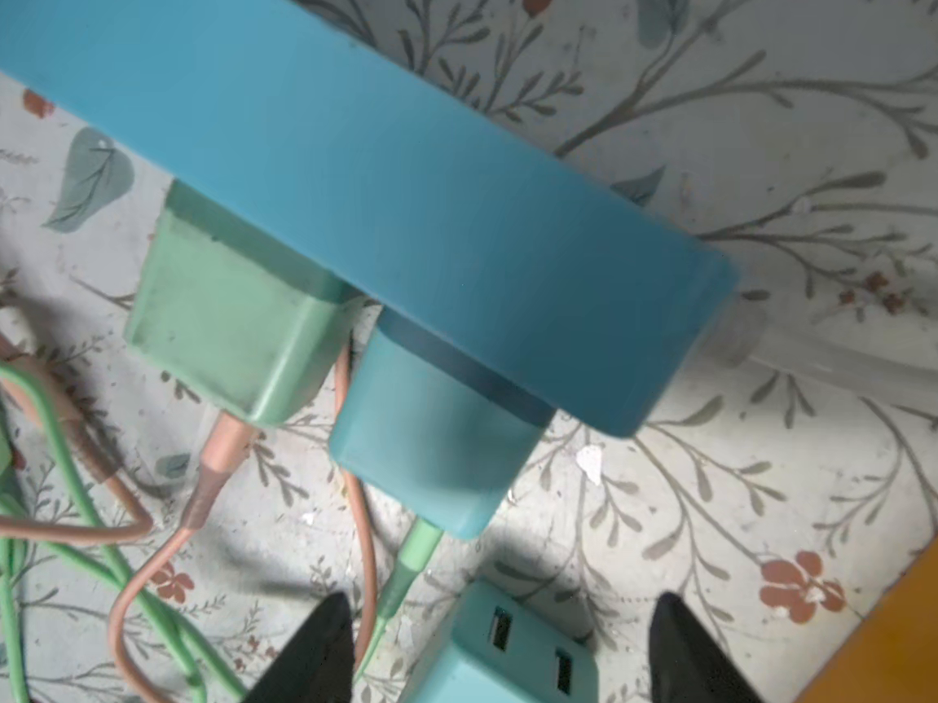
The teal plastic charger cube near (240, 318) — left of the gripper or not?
yes

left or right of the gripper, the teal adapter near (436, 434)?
left

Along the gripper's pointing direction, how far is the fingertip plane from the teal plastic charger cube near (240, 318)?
around 3.9 centimeters

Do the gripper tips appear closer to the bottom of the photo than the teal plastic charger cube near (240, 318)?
yes

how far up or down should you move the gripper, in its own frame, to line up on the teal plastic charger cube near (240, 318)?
up 3.6 centimeters

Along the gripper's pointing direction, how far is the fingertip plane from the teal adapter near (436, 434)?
around 3.0 centimeters

